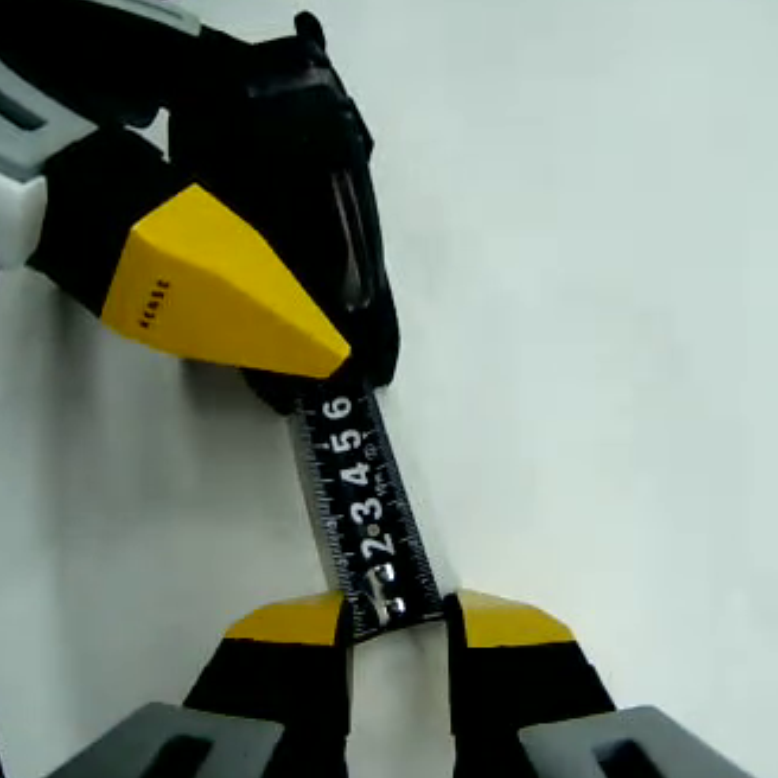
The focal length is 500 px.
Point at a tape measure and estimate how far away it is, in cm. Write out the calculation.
Pixel: (349, 473)
Endpoints: (313, 523), (404, 493)
Span in pixels = √((404 - 313)² + (523 - 493)²) = 96 px
Physical span ≈ 2.4 cm
Distance = focal length × physical span / span in pixels = 500 × 2.4 / 96 = 12.5 cm
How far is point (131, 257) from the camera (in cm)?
8.2
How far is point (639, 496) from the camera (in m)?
0.134
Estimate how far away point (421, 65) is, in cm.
23.7
